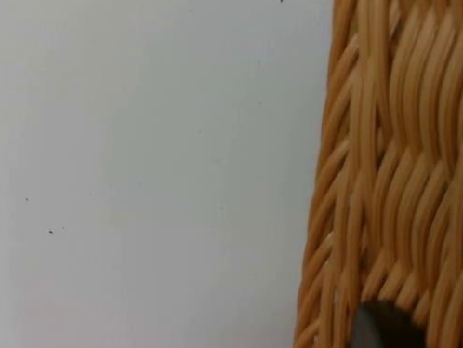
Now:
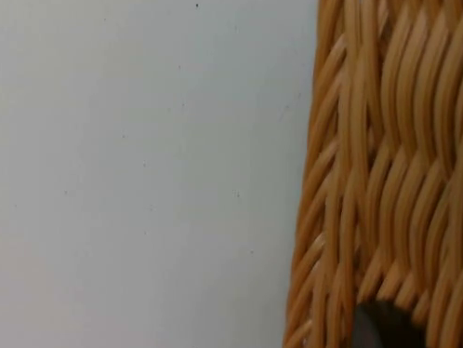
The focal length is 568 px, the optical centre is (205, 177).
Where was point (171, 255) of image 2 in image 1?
[246, 256]
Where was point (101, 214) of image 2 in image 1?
[180, 209]
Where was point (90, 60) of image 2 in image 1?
[180, 51]
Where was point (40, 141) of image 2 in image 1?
[127, 131]
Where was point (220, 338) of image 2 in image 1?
[290, 347]
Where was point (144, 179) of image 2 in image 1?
[224, 176]
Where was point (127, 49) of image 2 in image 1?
[217, 42]
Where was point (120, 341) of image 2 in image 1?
[190, 341]
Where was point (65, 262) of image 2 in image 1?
[142, 256]
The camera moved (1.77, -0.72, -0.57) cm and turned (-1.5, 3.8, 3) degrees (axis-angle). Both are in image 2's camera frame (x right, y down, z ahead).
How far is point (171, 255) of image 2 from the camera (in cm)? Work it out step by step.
Match in image 1: (246, 256)
Lens distortion: small
With the camera's turn undone = (246, 256) rotated by (1.5, -3.8, -3) degrees = (212, 239)
Disparity in x = 212 - 171 = 41 px
Pixels from centre = 212 - 205 = 7 px
Depth = (focal length * move right - pixels from centre * move ahead) / disparity = (568 * 1.77 - 7 * (-0.57)) / 41 = (1005.36 - (-3.99)) / 41 = 1009.35 / 41 = 24.6 cm
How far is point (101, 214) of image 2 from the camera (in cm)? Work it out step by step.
Match in image 1: (180, 209)
Lens distortion: small
With the camera's turn undone = (180, 209) rotated by (1.5, -3.8, -3) degrees = (143, 196)
Disparity in x = 143 - 101 = 42 px
Pixels from centre = 143 - 205 = -62 px
Depth = (focal length * move right - pixels from centre * move ahead) / disparity = (568 * 1.77 - (-62) * (-0.57)) / 42 = (1005.36 - 35.34) / 42 = 970.02 / 42 = 23.1 cm
